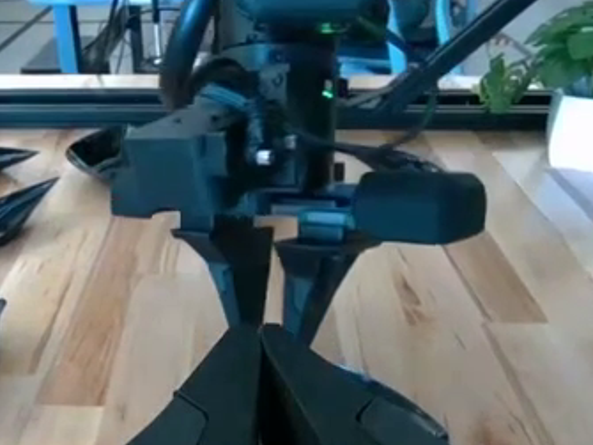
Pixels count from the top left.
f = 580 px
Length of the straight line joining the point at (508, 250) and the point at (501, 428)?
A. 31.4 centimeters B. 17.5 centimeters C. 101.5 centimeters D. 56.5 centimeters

B

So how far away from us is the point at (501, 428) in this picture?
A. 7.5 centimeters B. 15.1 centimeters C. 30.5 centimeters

C

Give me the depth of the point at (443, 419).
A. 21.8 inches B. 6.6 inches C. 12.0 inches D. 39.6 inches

C

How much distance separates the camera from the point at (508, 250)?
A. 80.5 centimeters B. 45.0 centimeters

B

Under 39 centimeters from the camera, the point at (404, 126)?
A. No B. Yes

A

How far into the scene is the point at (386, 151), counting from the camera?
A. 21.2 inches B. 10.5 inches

A

